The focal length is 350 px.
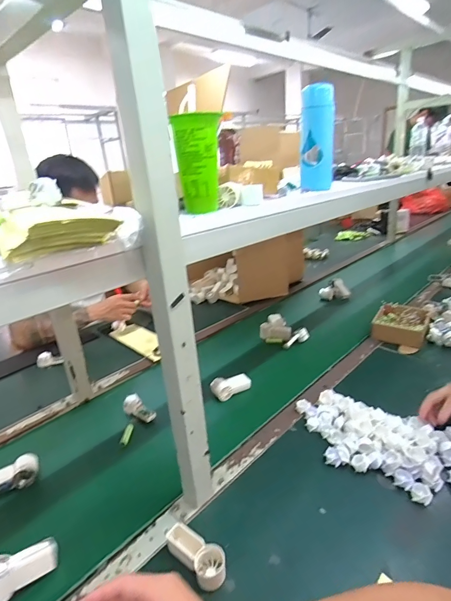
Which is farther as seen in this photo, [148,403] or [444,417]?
[148,403]

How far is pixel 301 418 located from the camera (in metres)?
0.743

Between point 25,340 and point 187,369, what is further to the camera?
point 25,340

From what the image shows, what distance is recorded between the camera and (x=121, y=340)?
1137mm

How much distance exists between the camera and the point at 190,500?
583 mm

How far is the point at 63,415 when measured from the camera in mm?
837

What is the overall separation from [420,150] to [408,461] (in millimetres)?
1926

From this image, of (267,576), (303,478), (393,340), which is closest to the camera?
(267,576)

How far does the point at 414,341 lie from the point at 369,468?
500mm

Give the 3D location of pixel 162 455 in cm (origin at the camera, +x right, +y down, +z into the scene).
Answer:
(-14.1, 34.8, 79.2)

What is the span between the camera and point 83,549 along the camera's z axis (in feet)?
2.247

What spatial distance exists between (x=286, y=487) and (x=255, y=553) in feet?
0.381

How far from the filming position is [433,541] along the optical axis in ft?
1.738

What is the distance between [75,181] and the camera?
1105 mm

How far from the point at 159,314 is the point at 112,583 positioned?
0.288 meters

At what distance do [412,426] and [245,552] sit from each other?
384 millimetres

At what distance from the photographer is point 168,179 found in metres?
0.412

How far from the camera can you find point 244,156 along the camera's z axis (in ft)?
4.685

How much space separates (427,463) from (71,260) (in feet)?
2.056

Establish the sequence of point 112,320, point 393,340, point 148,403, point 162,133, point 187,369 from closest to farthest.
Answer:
1. point 162,133
2. point 187,369
3. point 148,403
4. point 393,340
5. point 112,320

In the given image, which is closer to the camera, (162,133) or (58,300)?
(162,133)

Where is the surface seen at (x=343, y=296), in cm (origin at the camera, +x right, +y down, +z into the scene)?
(46.1, -1.7, 137.8)

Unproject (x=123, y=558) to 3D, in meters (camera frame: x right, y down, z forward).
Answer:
(-0.147, 0.374, 0.512)
